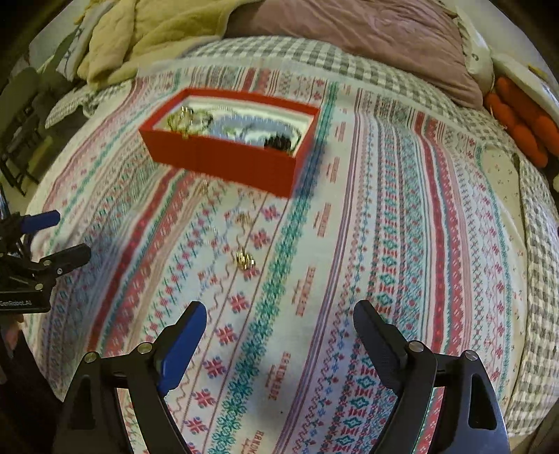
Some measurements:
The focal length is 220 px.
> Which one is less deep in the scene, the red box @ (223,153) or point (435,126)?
The red box @ (223,153) is nearer the lens.
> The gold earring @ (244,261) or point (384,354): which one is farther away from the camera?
Probably the gold earring @ (244,261).
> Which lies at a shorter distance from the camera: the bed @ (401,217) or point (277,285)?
It's point (277,285).
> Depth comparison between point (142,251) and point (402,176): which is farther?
That would be point (402,176).
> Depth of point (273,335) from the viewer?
The depth is 0.156 metres.
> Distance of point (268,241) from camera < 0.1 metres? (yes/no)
no
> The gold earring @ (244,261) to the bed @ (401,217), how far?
Looks like 0.167 metres.
